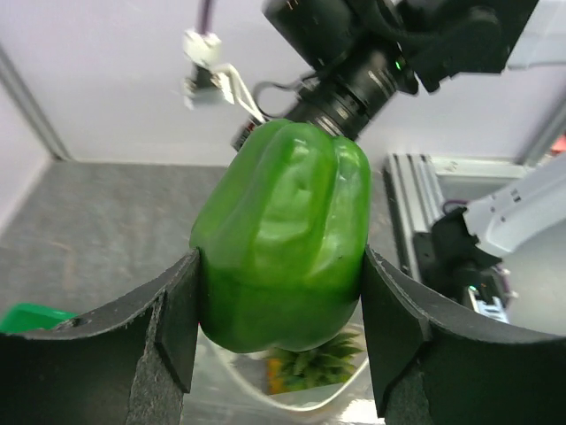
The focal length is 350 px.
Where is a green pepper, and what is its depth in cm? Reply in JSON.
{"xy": [279, 232], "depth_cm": 11.8}
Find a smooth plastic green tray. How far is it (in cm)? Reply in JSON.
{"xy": [24, 318], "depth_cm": 46.4}
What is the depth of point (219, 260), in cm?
12.4
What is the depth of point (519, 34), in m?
0.225
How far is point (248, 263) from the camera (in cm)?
11.8
